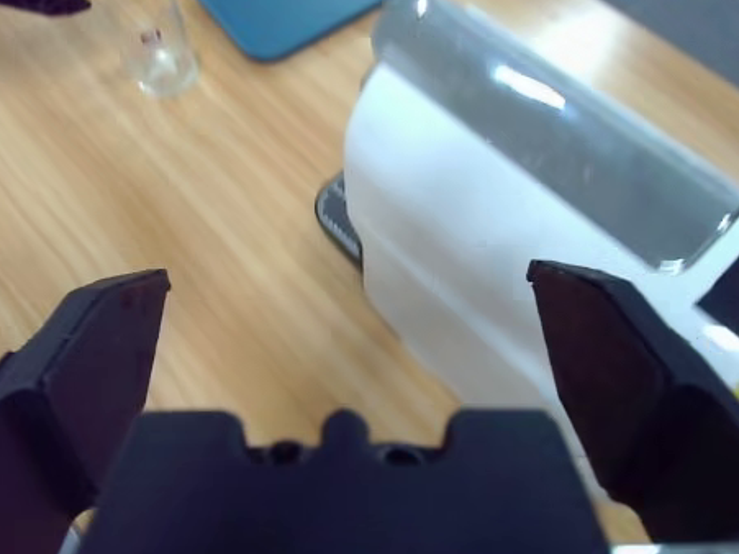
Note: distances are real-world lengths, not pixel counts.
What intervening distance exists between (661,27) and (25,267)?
1790 millimetres

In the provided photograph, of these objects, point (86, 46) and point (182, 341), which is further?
point (86, 46)

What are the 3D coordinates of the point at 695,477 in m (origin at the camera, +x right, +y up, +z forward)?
(0.049, -0.030, 0.074)

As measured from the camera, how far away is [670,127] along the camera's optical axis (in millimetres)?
472

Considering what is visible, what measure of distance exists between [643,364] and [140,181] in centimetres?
45.8

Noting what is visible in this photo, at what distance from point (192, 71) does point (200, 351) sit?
0.296 meters

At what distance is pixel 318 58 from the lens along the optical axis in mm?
504

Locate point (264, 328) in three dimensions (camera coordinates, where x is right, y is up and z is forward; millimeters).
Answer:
(-85, -42, 391)

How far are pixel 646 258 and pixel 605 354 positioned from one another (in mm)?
105

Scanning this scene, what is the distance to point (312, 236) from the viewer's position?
42.4cm

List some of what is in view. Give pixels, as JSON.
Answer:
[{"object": "coffee machine", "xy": [526, 259]}]

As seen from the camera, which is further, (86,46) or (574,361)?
(86,46)

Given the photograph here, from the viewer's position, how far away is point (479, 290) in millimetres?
233

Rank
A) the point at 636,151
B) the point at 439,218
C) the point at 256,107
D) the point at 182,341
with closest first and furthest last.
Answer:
1. the point at 636,151
2. the point at 439,218
3. the point at 182,341
4. the point at 256,107

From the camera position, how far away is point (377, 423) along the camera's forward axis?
1.186 ft

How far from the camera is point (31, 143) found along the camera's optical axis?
1.514ft

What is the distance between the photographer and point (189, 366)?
1.237 feet

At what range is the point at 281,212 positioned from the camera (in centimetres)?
43.3
